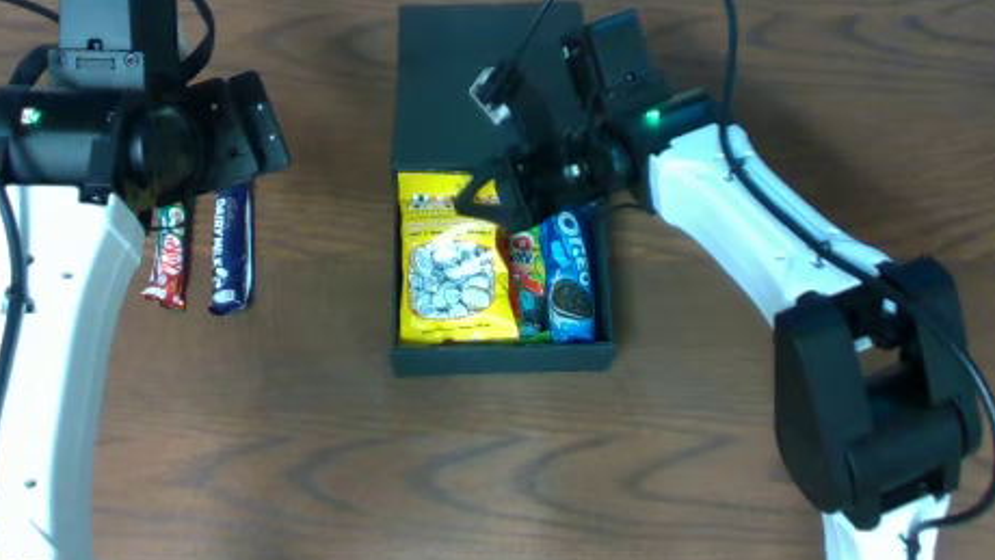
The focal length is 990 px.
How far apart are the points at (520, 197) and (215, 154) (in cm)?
23.9
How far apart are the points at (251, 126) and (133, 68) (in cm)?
15.1
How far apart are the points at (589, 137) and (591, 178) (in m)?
0.032
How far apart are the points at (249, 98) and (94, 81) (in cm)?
15.9
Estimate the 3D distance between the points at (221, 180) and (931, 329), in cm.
44.1
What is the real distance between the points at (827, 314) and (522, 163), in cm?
33.7
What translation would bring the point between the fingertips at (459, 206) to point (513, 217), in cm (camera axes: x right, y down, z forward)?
4.7, 1.8, -8.2
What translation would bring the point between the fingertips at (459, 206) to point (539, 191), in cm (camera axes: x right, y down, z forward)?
6.8, -0.3, -7.9
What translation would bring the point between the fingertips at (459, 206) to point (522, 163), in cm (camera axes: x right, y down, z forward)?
5.4, -2.4, -8.8
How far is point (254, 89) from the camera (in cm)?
66.7
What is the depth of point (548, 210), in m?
0.799
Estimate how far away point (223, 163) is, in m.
0.647
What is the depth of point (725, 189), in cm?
60.3
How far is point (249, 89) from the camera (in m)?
0.667
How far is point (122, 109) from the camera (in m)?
0.467
